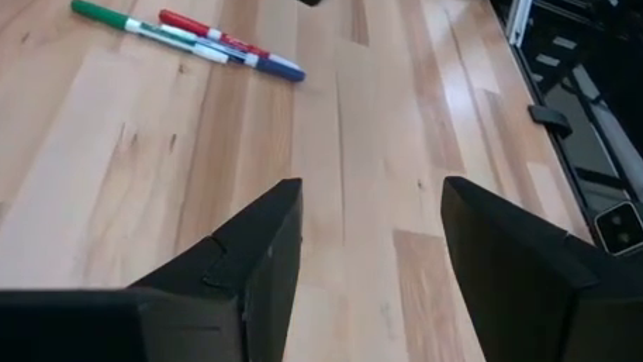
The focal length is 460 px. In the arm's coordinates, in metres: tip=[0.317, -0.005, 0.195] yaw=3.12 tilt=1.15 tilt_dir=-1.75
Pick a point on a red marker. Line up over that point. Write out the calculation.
Red marker: pixel (170, 19)
Spot straight below the gripper: below the image
Error right in the image ≈ -0.107 m
Error up in the image ≈ 0.295 m
Image right, in the arm's axes = (cos(yaw), sin(yaw)) = (cos(3.12), sin(3.12)) = (-1.000, 0.022)
Image up, in the arm's axes = (-sin(yaw), cos(yaw)) = (-0.022, -1.000)
Move = error right · image right + error up · image up = -0.107 · (-1.000, 0.022) + 0.295 · (-0.022, -1.000) = (0.101, -0.297) m
New position = tip + move = (0.317, -0.005) + (0.101, -0.297) = (0.418, -0.302) m
Length of the move = √(0.101² + (-0.297)²) = 0.314 m
Already lined up (within 0.02 m)? 0.314 ≥ 0.02, so no
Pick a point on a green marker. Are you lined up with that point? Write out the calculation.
Green marker: pixel (86, 9)
Spot straight below the gripper: below the image
Error right in the image ≈ -0.173 m
Error up in the image ≈ 0.275 m
Image right, in the arm's axes = (cos(yaw), sin(yaw)) = (cos(3.12), sin(3.12)) = (-1.000, 0.022)
Image up, in the arm's axes = (-sin(yaw), cos(yaw)) = (-0.022, -1.000)
Move = error right · image right + error up · image up = -0.173 · (-1.000, 0.022) + 0.275 · (-0.022, -1.000) = (0.167, -0.279) m
New position = tip + move = (0.317, -0.005) + (0.167, -0.279) = (0.484, -0.284) m
Length of the move = √(0.167² + (-0.279)²) = 0.325 m
Lined up (within 0.02 m)? 0.325 ≥ 0.02, so no
